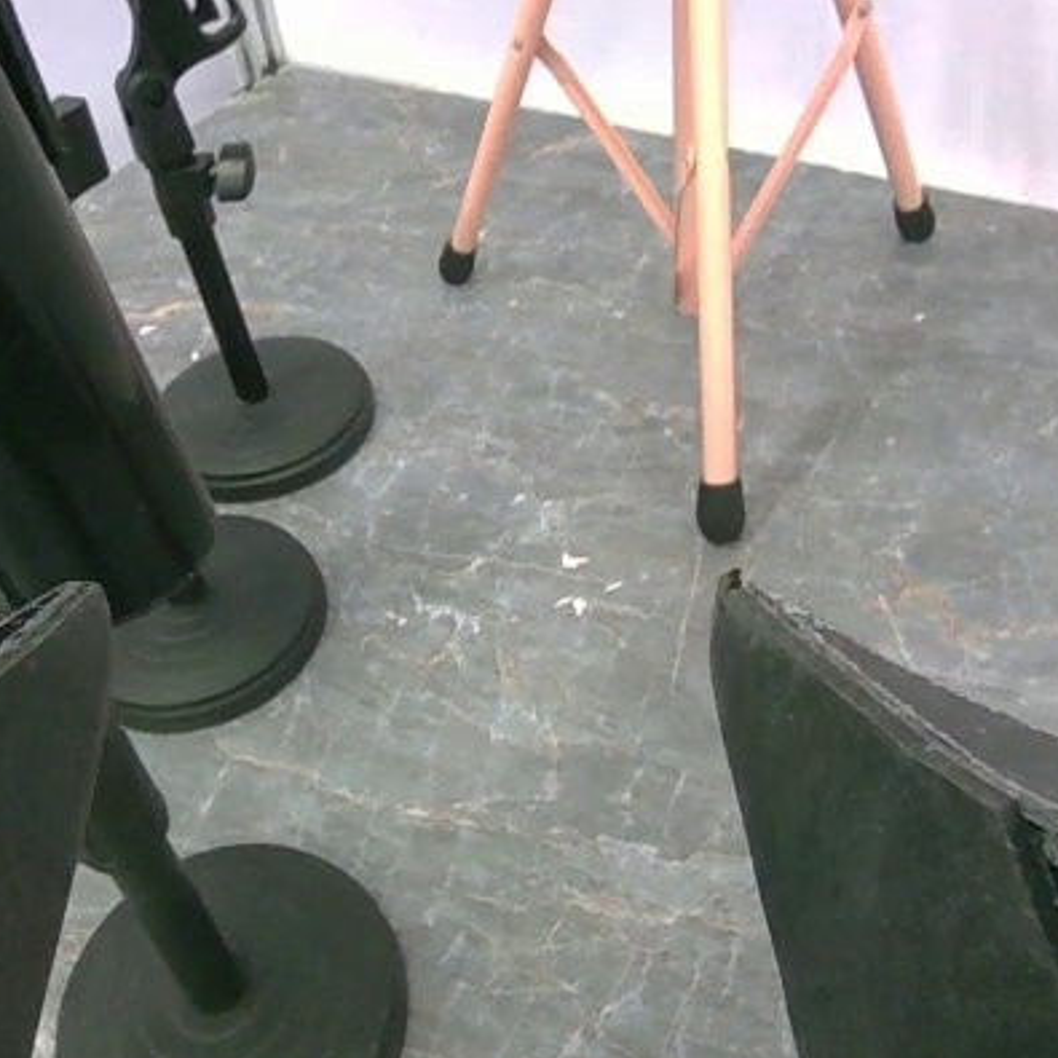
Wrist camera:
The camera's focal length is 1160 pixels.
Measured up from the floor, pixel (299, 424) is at 1.7 cm.
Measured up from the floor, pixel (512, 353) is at 0.0 cm.
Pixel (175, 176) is 14.4 cm above the floor.
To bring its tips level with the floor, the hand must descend 24.5 cm.
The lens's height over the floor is 35.6 cm.
